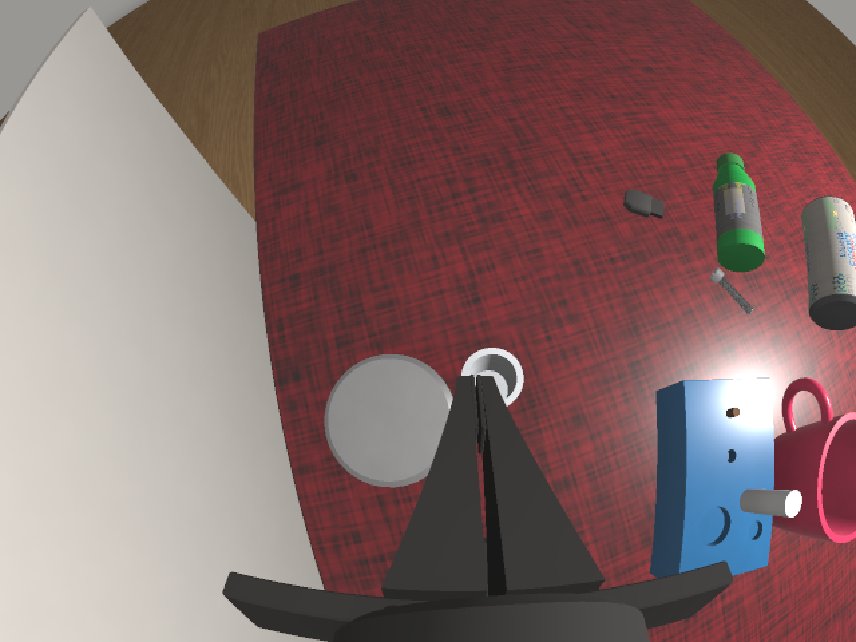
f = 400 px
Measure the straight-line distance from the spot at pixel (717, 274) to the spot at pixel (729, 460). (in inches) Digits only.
6.1
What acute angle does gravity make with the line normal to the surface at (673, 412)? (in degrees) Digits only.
90
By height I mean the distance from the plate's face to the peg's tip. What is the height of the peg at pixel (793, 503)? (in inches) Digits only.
1.9
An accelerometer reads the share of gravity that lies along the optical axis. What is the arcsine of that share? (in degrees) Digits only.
70
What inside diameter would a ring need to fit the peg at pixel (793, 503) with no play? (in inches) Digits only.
0.6
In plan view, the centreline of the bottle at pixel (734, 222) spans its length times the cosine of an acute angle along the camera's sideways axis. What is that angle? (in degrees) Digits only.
72
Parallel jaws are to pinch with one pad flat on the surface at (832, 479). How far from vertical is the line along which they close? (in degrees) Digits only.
84
